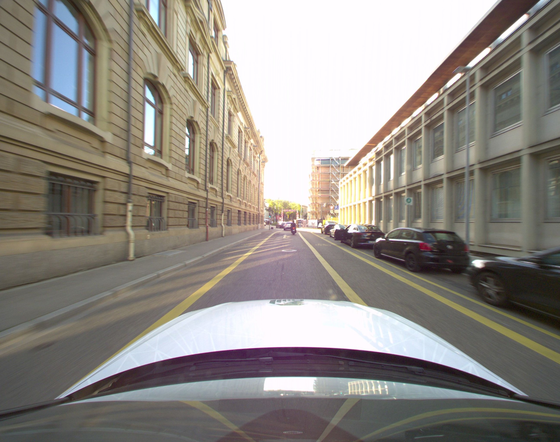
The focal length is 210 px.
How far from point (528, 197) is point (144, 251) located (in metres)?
14.5

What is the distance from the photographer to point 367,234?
38.1 ft

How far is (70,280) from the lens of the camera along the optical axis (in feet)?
16.5

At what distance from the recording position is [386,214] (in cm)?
1924

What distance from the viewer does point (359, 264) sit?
772 cm

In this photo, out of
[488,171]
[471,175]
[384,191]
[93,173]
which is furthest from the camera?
[384,191]

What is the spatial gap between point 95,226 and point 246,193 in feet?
75.3

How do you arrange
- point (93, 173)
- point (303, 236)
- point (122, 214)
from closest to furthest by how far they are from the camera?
1. point (93, 173)
2. point (122, 214)
3. point (303, 236)

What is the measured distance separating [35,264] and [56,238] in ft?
2.50

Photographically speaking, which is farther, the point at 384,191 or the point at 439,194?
the point at 384,191

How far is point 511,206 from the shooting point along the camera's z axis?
8.92 m

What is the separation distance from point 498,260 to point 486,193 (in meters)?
7.70

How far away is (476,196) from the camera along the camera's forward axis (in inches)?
379

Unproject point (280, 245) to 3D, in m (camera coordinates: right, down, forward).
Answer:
(-0.23, 1.63, 13.45)

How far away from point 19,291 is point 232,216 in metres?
17.8

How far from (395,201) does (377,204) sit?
392 cm

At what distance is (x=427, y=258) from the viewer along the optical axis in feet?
21.0

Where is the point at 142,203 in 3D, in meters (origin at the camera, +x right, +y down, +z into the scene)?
(-5.54, -0.64, 8.21)

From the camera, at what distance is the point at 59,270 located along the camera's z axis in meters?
5.14

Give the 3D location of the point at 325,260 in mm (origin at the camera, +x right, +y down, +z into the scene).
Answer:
(1641, 1579, 8190)

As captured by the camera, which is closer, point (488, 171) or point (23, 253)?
point (23, 253)

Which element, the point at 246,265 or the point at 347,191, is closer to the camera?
the point at 246,265

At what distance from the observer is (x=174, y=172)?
1063cm
